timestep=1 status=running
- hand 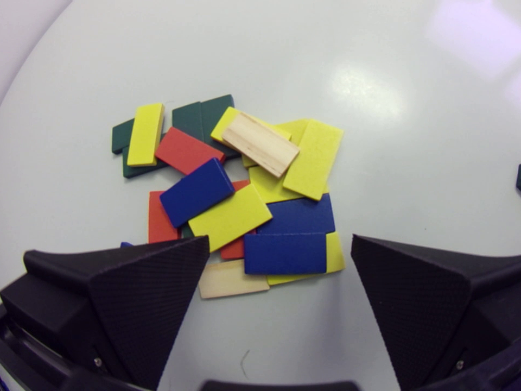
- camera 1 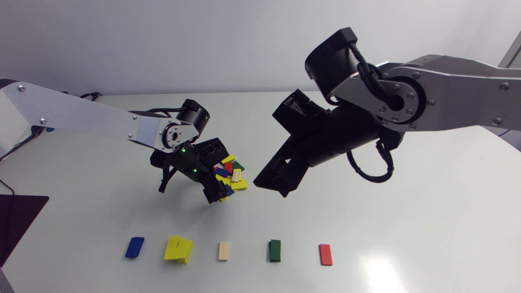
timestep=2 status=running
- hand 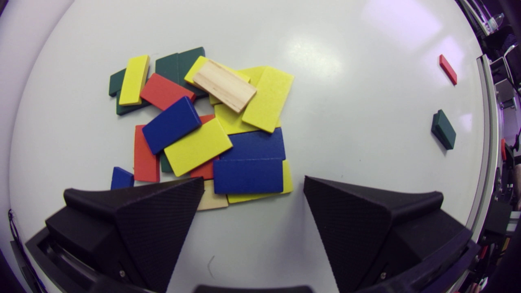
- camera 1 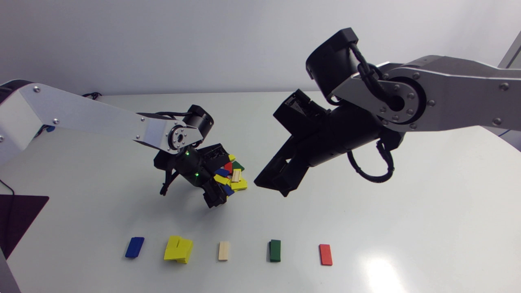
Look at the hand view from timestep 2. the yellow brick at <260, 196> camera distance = 11.3cm
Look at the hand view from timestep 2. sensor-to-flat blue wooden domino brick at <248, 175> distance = 10.9cm
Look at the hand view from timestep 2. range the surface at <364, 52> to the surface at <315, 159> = 10.7cm
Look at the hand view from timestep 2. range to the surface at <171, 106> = 10.9cm
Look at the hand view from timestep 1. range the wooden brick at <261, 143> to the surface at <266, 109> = 3.3cm
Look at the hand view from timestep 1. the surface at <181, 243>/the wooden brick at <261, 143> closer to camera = the surface at <181, 243>
